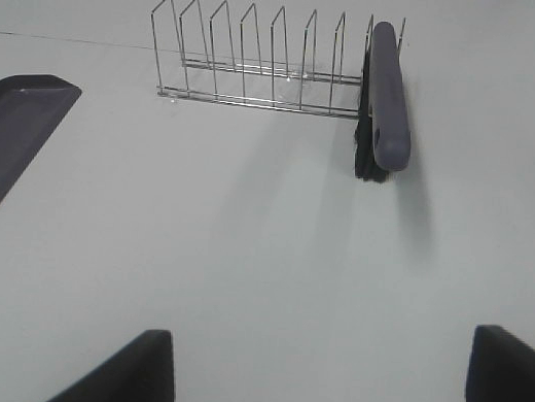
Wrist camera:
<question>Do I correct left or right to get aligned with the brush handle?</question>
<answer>Right.</answer>
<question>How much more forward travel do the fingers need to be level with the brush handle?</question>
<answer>~0.31 metres.</answer>
